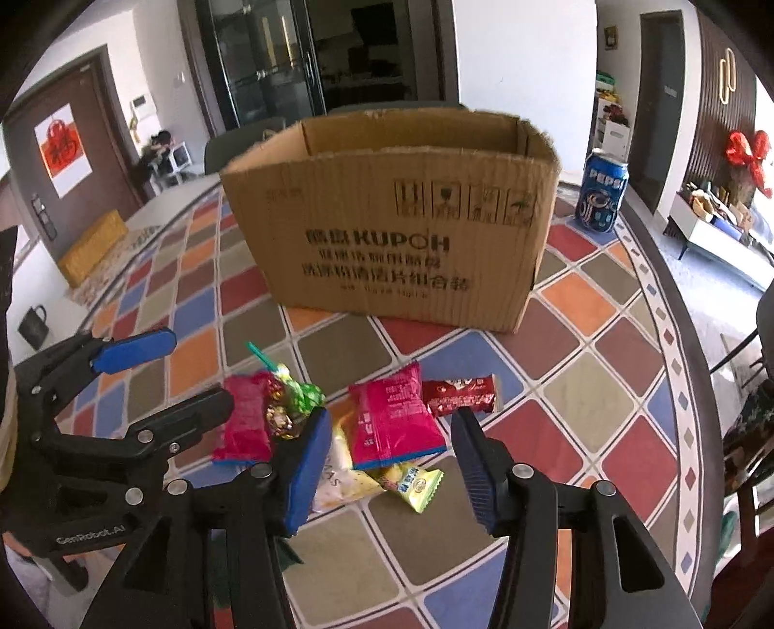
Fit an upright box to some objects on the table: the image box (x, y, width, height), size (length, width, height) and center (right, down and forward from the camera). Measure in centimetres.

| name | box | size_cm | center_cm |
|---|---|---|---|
| yellow green candy wrapper | [372, 463, 72, 50] | [3.7, 2.9, 1.7] | [1.4, 10.2, 16.4] |

